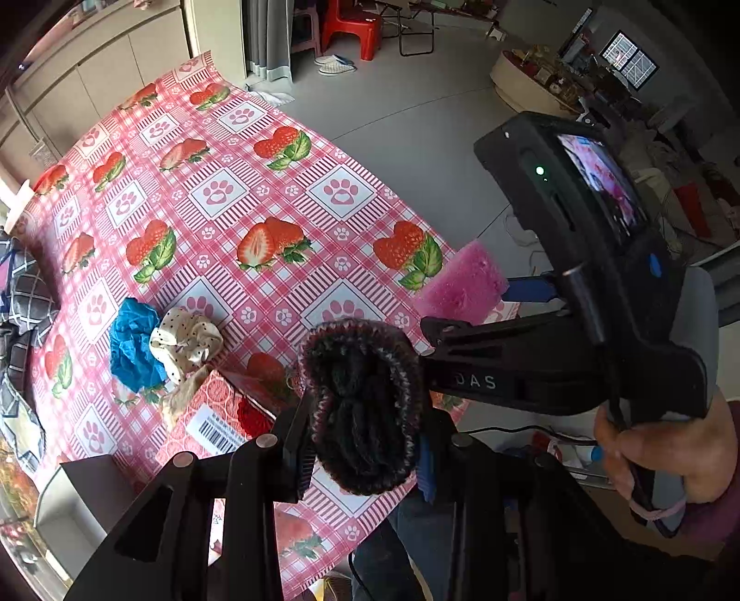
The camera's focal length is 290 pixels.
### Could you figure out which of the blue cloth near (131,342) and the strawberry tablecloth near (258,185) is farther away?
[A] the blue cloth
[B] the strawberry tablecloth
[B] the strawberry tablecloth

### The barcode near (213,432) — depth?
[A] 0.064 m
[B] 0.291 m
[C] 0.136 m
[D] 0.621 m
[C] 0.136 m

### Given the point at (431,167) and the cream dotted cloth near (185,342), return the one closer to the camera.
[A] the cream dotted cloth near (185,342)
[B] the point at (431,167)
[A] the cream dotted cloth near (185,342)

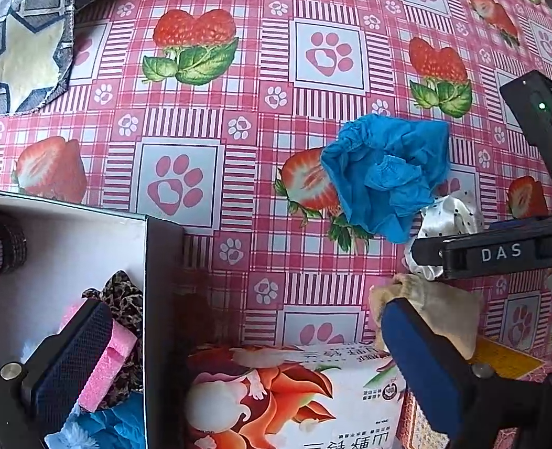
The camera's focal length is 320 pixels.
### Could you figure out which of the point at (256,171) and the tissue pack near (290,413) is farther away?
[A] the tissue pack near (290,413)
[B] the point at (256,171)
[B] the point at (256,171)

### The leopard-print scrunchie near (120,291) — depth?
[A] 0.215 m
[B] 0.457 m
[A] 0.215 m

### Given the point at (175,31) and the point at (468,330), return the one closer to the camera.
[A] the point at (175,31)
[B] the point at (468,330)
[B] the point at (468,330)

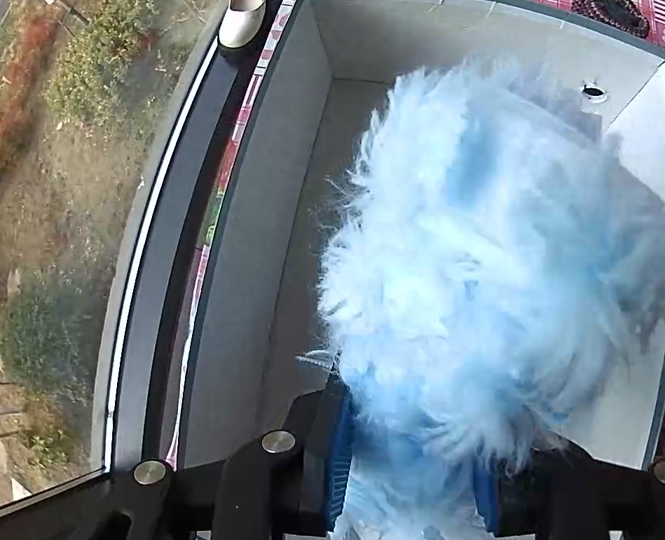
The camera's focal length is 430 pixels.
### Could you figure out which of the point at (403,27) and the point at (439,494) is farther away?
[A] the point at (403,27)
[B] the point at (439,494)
[A] the point at (403,27)

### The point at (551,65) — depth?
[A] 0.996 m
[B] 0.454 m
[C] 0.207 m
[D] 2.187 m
[C] 0.207 m

